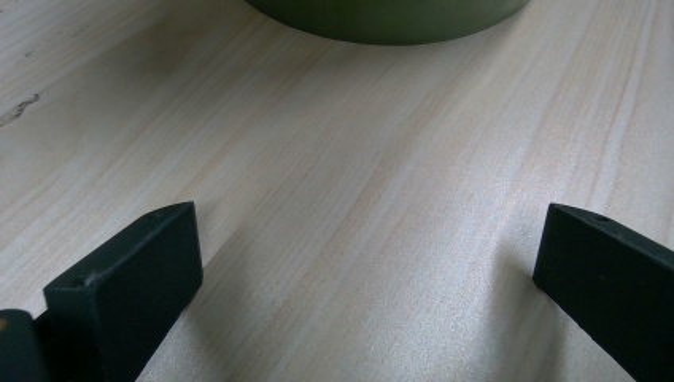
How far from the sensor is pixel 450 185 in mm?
110

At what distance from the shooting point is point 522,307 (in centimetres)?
9.4

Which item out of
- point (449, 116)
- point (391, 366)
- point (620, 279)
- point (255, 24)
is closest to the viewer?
point (620, 279)

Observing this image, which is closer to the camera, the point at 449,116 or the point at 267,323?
the point at 267,323

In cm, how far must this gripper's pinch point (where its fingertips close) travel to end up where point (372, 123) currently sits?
3.2

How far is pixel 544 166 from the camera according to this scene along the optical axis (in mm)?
114

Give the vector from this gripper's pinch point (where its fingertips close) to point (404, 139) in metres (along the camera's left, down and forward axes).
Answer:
(-0.013, -0.025, 0.004)

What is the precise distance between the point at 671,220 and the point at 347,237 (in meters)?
0.10

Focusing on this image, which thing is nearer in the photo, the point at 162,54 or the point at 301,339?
the point at 301,339

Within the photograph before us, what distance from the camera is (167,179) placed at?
111 mm

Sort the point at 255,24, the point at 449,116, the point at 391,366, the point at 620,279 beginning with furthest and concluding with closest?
the point at 255,24 → the point at 449,116 → the point at 391,366 → the point at 620,279

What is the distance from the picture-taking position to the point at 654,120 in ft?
0.40

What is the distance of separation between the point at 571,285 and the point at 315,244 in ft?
0.21

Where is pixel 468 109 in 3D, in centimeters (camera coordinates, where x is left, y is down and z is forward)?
(-4.7, -3.0, 12.4)

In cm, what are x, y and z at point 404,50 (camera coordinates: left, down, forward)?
(-2.7, -5.6, 13.7)

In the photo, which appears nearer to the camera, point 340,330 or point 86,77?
point 340,330

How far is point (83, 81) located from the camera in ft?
0.42

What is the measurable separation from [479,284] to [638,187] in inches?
2.56

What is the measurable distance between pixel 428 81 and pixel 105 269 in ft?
0.38

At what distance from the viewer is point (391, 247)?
101mm

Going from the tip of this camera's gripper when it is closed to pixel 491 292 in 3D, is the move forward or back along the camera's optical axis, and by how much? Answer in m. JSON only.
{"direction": "back", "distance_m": 0.018}

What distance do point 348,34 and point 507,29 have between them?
0.07 meters

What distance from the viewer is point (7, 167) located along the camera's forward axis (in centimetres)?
11.2

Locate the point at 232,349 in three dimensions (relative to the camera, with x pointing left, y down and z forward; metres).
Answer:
(0.027, 0.041, 0.089)

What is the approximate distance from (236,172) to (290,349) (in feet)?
0.18

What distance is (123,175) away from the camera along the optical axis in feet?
0.36

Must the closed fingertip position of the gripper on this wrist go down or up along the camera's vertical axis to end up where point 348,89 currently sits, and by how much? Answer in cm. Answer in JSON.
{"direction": "up", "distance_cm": 4.5}
